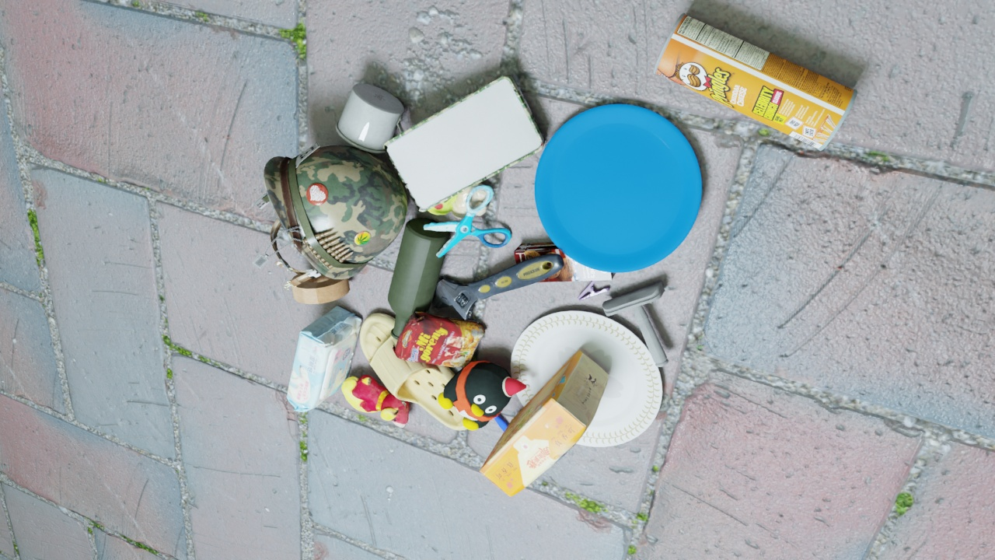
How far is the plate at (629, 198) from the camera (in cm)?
96.3
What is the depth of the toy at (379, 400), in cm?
126.8
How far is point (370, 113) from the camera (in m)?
1.003
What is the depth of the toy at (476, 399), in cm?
113.8
